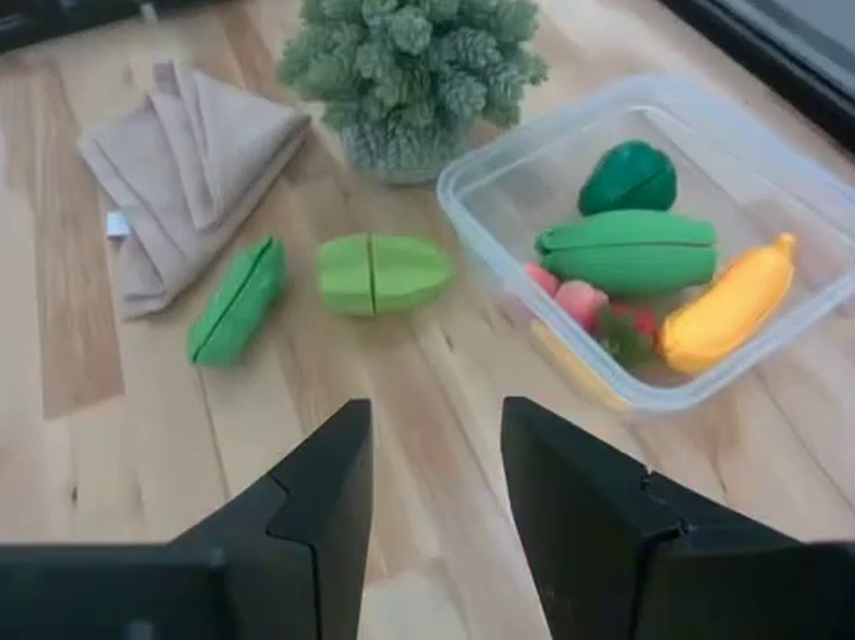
<question>Considering the gripper fingers open to 0.07 m, is the green pod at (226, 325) too wide to fit between them?</question>
<answer>no</answer>
<question>Is the cloth at (186, 161) to the left or right of the yellow banana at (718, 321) in the image?</question>
<answer>left</answer>
<question>Left or right: which way does the yellow banana travel to reach the green pod in this shot?</question>
<answer>left</answer>
